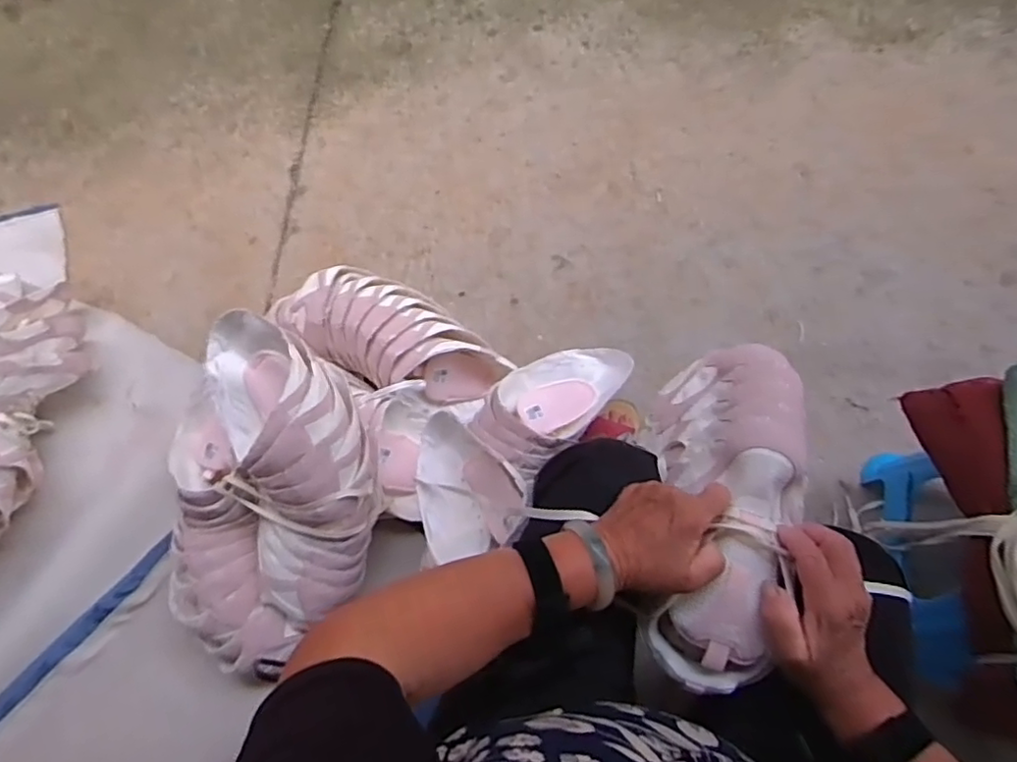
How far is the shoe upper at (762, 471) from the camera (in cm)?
52.9
